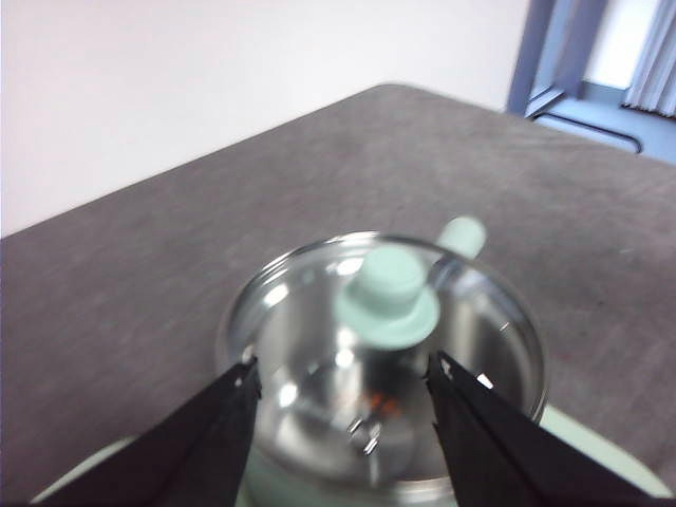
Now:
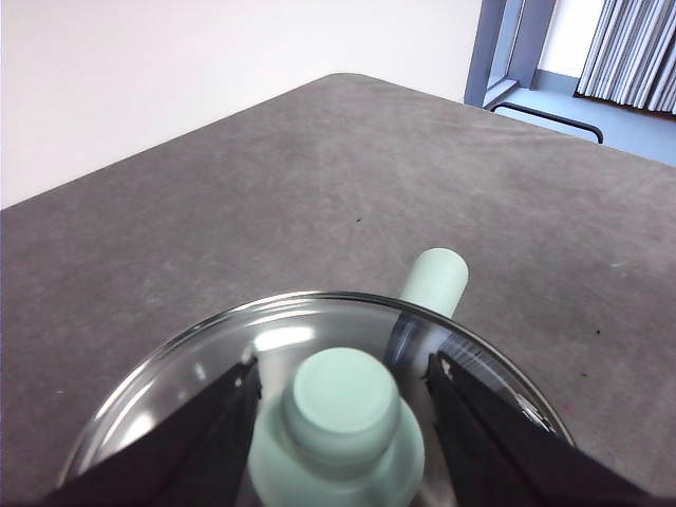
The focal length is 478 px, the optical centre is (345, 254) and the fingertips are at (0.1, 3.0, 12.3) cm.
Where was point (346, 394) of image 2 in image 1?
[393, 268]
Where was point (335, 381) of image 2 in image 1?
[387, 263]
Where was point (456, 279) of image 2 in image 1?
[476, 239]
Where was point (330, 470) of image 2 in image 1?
[382, 308]
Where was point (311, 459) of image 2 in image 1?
[372, 301]
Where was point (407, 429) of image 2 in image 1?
[429, 300]
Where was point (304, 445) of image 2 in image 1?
[369, 291]
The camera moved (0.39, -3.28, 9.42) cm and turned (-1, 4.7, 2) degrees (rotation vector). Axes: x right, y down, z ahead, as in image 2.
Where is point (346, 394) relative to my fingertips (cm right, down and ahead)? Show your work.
Match in image 1: (393, 268)
Lens distortion: small
With the camera's turn undone = (393, 268) rotated by (1, -4.7, -2) degrees = (354, 259)
Shift in y = 259 - 394 = -135 px
Pixels from centre = 259 - 254 = 5 px
Depth = (focal length * move down - pixels from centre * move ahead) / shift = (478 * (-3.28) - 5 * 9.42) / (-135) = (-1567.84 - 47.1) / (-135) = -1614.94 / (-135) = 12.0 cm
Right of the camera = (x - centre x) * depth / focal length = (346 - 345) * 12.0 / 478 = 0.0 cm
Down from the camera = (y - centre y) * depth / focal length = (394 - 254) * 12.0 / 478 = 3.5 cm
From the fingertips = (right, down, depth) - fingertips = (0.0, 3.5, 12.0) - (0.1, 3.0, 12.3) = (-0.1, 0.5, -0.3) cm
Between the fingers? yes
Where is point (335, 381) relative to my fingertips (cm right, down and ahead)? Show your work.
Match in image 1: (387, 263)
Lens distortion: small
With the camera's turn undone = (387, 263) rotated by (1, -4.7, -2) degrees = (348, 254)
Shift in y = 254 - 381 = -127 px
Pixels from centre = 254 - 254 = 0 px
Depth = (focal length * move down - pixels from centre * move ahead) / shift = (478 * (-3.28) - 0 * 9.42) / (-127) = (-1567.84 - 0) / (-127) = -1567.84 / (-127) = 12.3 cm
Right of the camera = (x - centre x) * depth / focal length = (335 - 345) * 12.3 / 478 = -0.3 cm
Down from the camera = (y - centre y) * depth / focal length = (381 - 254) * 12.3 / 478 = 3.3 cm
From the fingertips = (right, down, depth) - fingertips = (-0.3, 3.3, 12.3) - (0.1, 3.0, 12.3) = (-0.4, 0.3, 0.0) cm
Between the fingers? yes
